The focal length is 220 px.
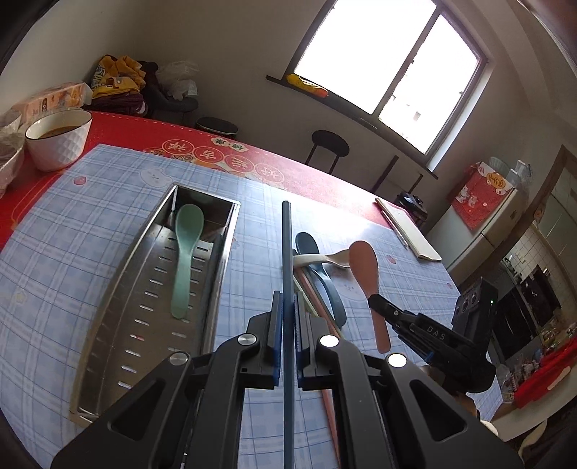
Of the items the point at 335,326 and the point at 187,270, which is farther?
the point at 335,326

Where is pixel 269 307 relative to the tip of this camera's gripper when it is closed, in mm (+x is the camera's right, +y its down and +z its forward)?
(-19, 41, 110)

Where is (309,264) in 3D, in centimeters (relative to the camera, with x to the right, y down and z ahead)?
(3.0, 3.3, 29.9)

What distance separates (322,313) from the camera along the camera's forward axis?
0.848 ft

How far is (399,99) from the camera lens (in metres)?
1.23

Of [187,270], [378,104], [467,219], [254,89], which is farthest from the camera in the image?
[467,219]

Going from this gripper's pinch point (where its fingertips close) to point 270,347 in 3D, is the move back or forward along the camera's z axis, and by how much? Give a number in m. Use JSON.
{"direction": "back", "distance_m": 0.056}

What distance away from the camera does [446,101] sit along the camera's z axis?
1213 mm

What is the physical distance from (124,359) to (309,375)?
16.6cm

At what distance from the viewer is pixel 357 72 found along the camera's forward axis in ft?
3.58

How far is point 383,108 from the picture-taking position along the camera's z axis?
1.27 metres

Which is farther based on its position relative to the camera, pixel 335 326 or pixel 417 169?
pixel 417 169

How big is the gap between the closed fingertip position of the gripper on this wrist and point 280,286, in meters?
0.14

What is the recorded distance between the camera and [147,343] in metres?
0.15

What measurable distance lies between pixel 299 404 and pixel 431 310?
36.2cm

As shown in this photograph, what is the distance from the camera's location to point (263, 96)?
1048mm

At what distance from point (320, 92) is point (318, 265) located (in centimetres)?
115.2

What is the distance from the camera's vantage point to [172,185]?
9.81 inches

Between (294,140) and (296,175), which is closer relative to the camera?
(296,175)

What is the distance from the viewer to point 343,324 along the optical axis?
25.9 cm

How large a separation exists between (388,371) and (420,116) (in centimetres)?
192.3

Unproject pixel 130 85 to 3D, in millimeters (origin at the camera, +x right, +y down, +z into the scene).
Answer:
(-576, -568, 508)

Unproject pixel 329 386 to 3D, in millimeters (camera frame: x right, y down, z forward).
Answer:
(15, 52, 66)

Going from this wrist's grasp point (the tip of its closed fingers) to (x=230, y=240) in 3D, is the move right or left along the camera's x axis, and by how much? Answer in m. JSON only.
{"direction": "left", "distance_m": 0.059}

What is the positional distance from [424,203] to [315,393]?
2027mm

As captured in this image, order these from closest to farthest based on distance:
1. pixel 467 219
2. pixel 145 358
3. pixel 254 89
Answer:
pixel 145 358
pixel 254 89
pixel 467 219

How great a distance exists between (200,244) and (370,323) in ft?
0.83
